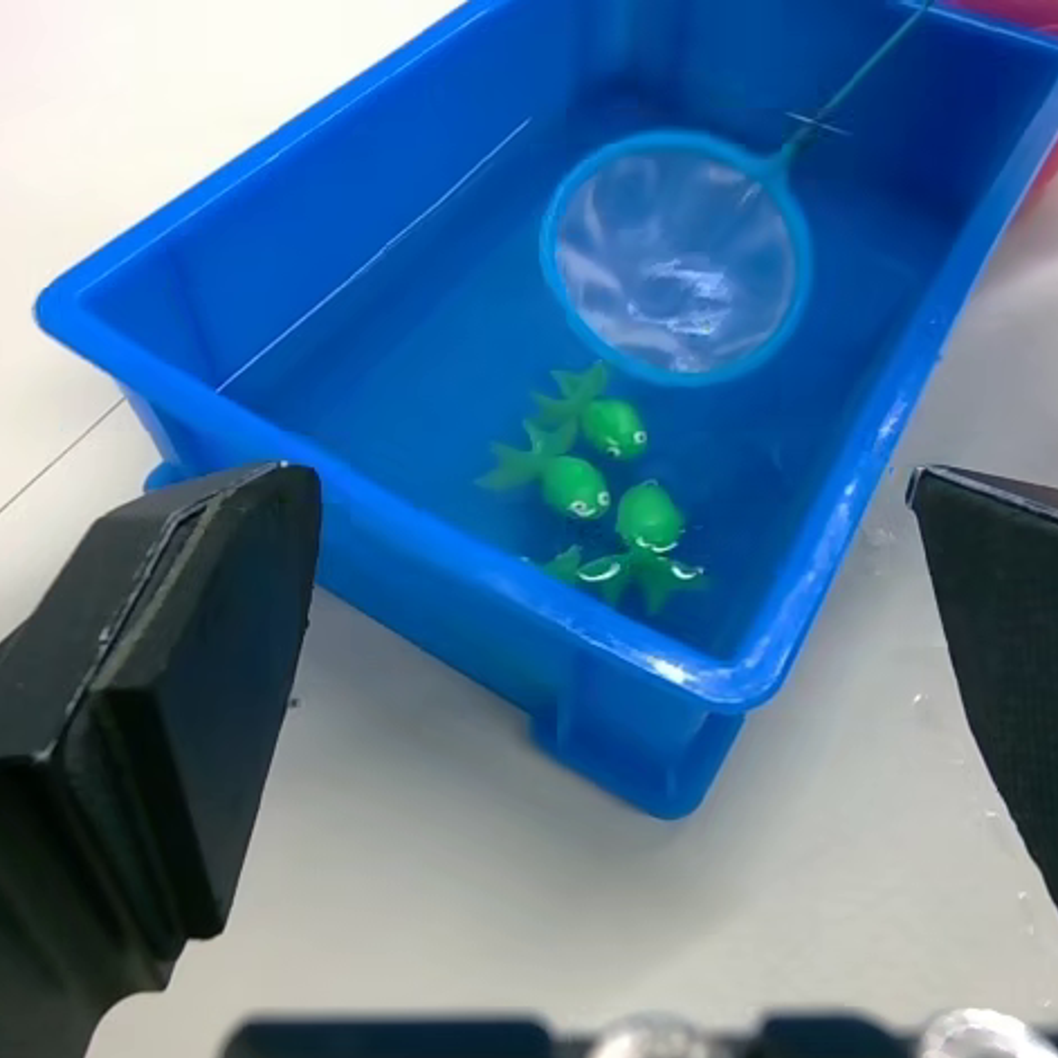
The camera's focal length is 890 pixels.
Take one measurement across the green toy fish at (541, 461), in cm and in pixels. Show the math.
Actual span ≈ 3.5 cm
Edges: (493, 445), (606, 484)
Apparent span = √((606 − 493)² + (484 − 445)²) = 120 px
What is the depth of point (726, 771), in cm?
23.1
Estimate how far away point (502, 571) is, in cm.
16.9
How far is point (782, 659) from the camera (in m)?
0.164
